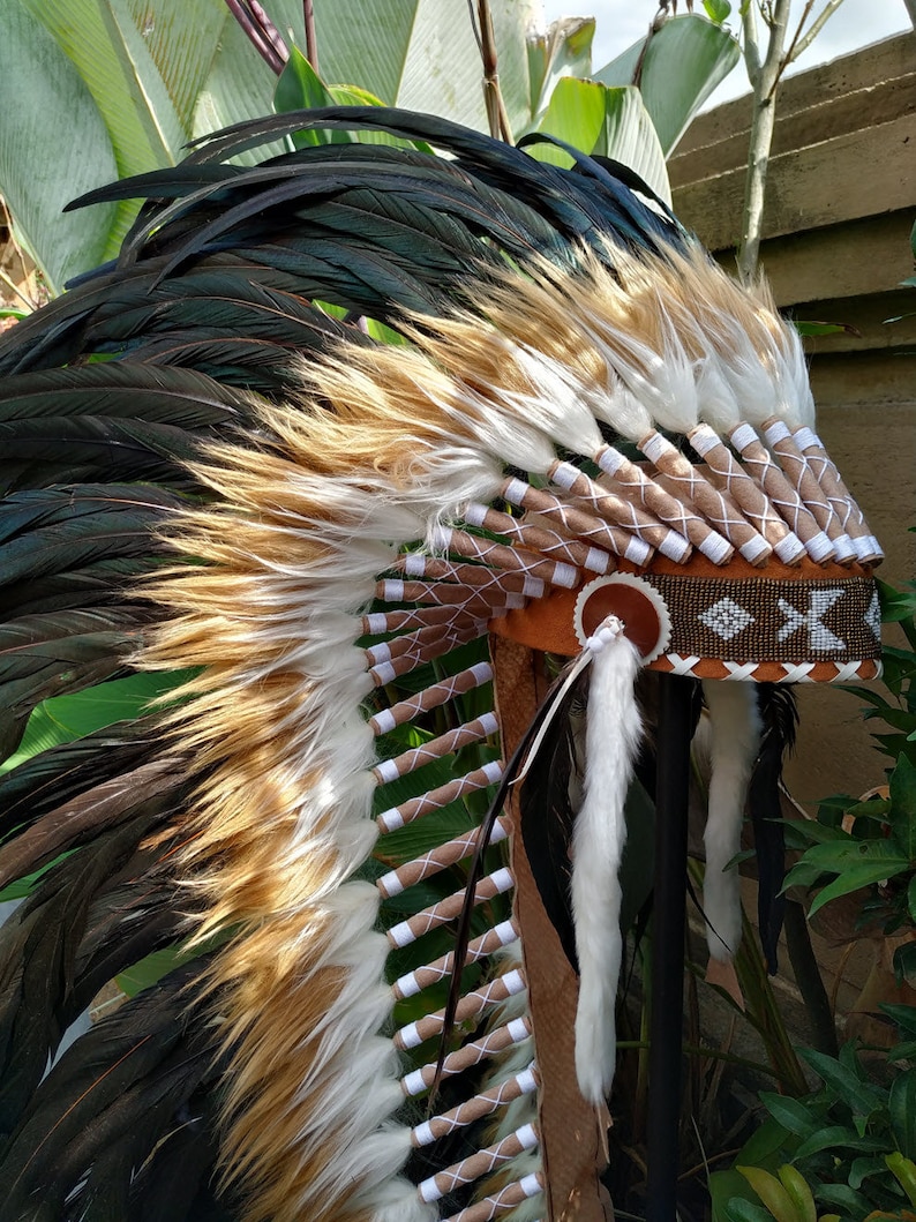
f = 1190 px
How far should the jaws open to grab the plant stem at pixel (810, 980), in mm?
19 millimetres
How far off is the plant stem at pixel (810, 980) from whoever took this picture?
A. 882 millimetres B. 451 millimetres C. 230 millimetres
A.
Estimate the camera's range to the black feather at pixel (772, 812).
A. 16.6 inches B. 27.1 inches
B.
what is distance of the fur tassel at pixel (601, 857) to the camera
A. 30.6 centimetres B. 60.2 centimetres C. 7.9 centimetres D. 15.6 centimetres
B.
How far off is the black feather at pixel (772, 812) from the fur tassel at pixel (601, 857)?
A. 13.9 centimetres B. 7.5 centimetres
A.
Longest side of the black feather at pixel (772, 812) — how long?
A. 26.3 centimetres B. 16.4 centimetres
B.
